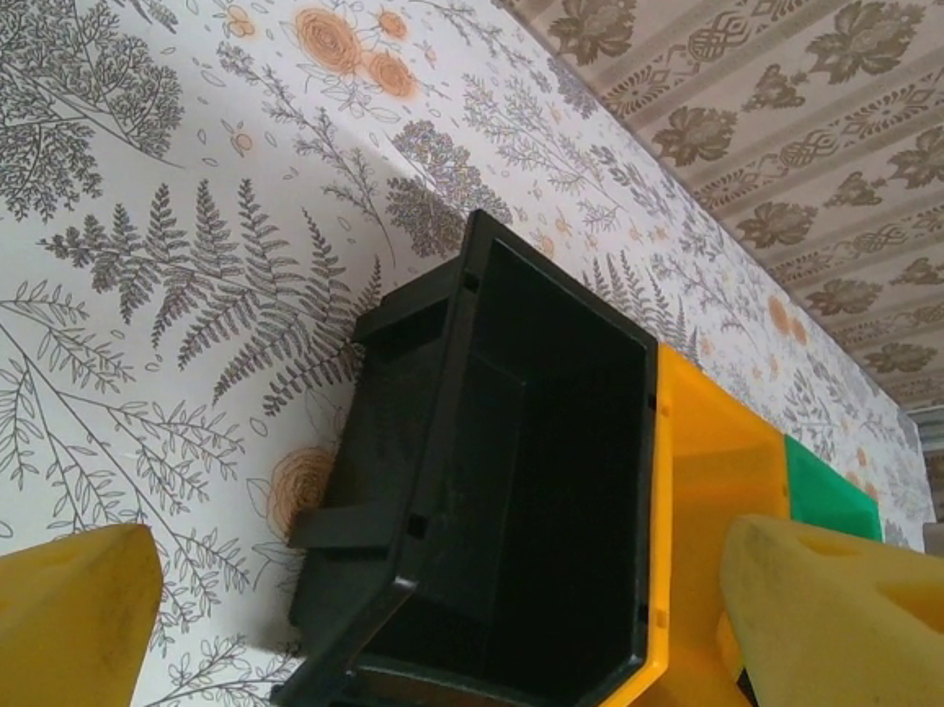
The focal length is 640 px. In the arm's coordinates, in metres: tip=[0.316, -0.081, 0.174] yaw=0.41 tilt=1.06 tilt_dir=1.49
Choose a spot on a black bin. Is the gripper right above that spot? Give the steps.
Black bin: pixel (520, 479)
Going straight down, the gripper lands at: (127, 580)
Gap right in the picture ≈ 0.168 m
Gap up in the picture ≈ 0.046 m
Picture right, in the arm's axes = (cos(yaw), sin(yaw)) = (cos(0.41), sin(0.41)) = (0.917, 0.399)
Picture up, in the arm's axes = (-sin(yaw), cos(yaw)) = (-0.399, 0.917)
Move = gap right · picture right + gap up · picture up = 0.168 · (0.917, 0.399) + 0.046 · (-0.399, 0.917) = (0.136, 0.109) m
Target = tip + move = (0.316, -0.081) + (0.136, 0.109) = (0.452, 0.028) m
Distance to move = √(0.136² + 0.109²) = 0.174 m
Lined up (within 0.02 m)? 0.174 ≥ 0.02, so no
